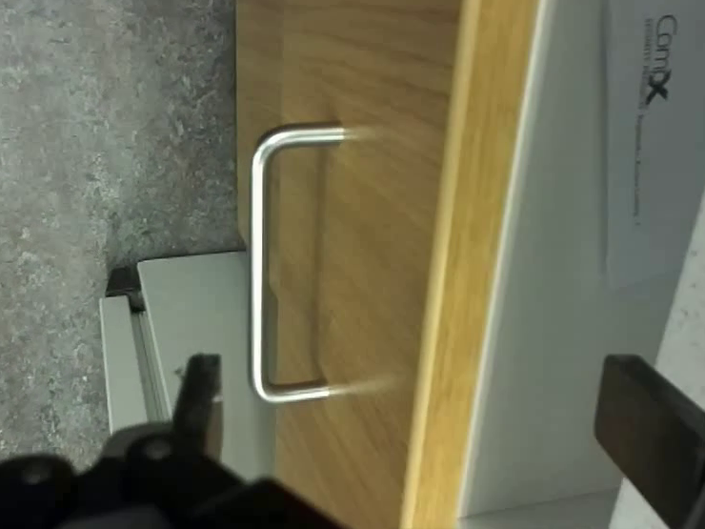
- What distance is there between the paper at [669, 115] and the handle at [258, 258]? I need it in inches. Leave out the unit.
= 8.1
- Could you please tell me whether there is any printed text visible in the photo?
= Yes, there is printed text visible.
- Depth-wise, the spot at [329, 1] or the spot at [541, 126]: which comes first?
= spot at [329, 1]
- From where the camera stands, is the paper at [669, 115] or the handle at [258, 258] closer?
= handle
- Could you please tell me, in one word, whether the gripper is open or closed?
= Open
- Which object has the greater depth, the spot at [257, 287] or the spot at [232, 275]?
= spot at [232, 275]
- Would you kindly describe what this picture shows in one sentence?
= A wooden-fronted drawer with a silver metal handle stands open, showing a pale interior with a printed sheet inside, with a grey mottled floor beyond and dark gripper fingers at the edges.
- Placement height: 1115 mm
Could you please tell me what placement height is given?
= The placement height given is 1115 mm.
